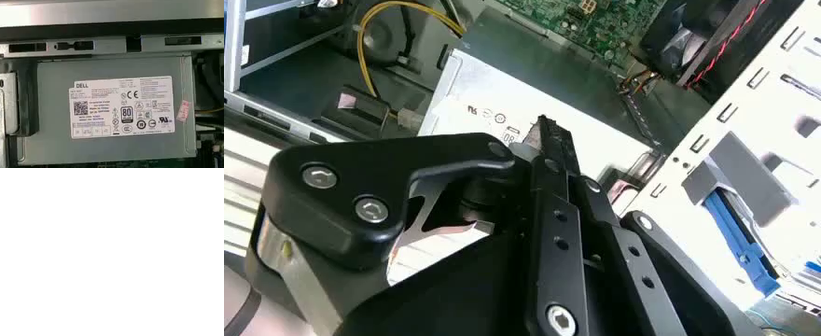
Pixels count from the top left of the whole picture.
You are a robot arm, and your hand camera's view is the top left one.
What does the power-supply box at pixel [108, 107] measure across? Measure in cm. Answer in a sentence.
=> In reality, the power-supply box at pixel [108, 107] is 7.6 cm wide.
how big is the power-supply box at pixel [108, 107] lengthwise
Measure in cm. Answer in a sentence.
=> The true length of the power-supply box at pixel [108, 107], not its pixel size, is 11.5 cm.
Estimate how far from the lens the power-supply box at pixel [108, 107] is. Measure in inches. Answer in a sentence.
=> Seen from the camera, the power-supply box at pixel [108, 107] lies at a depth of 8.8 in.
